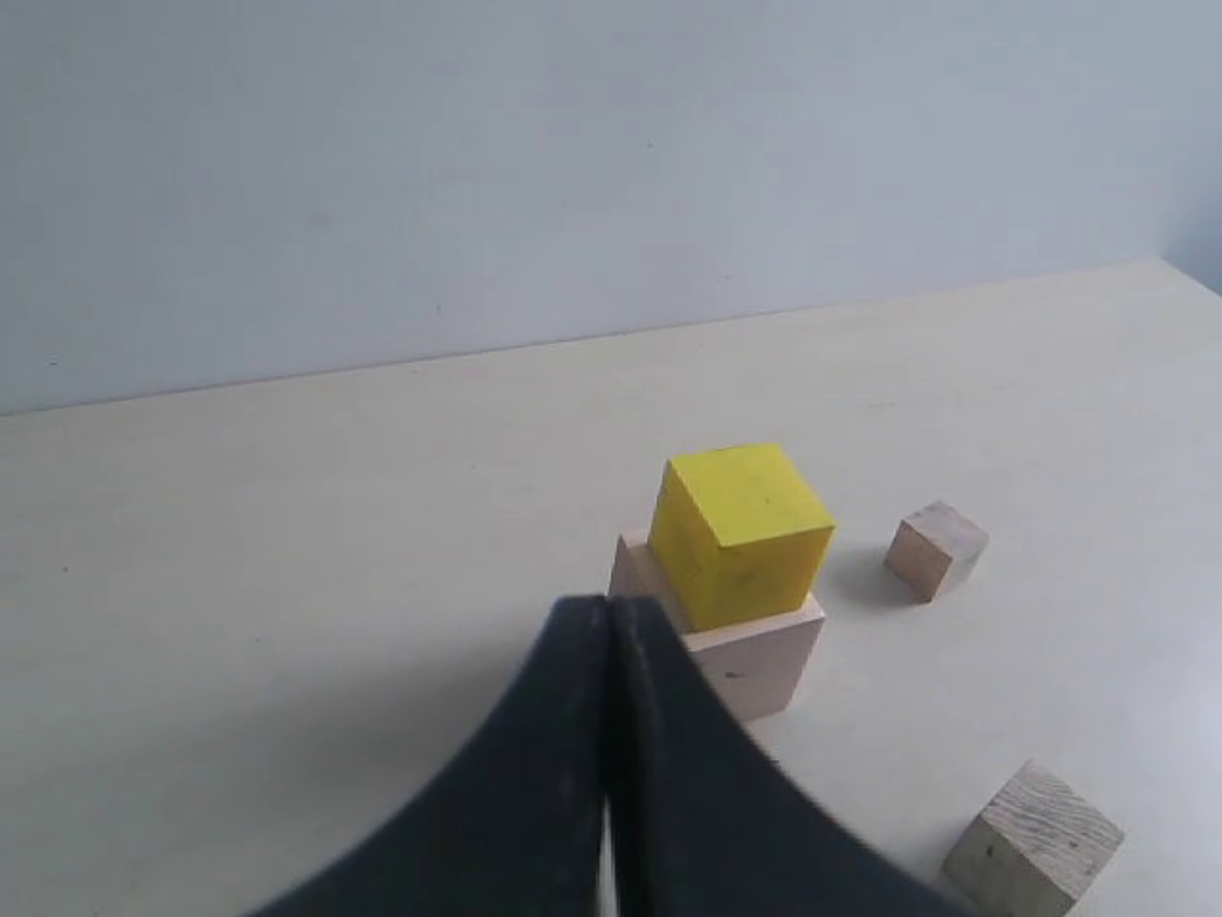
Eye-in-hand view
For someone standing across from the camera and looking straight back at it, is the yellow cube seen at (739, 533) to the left or right of the medium grainy wood cube seen at (936, 553)? -> right
In the camera image, which way does the gripper travel when it goes straight from the yellow cube seen at (739, 533) over to the medium grainy wood cube seen at (936, 553): right or left? -> right
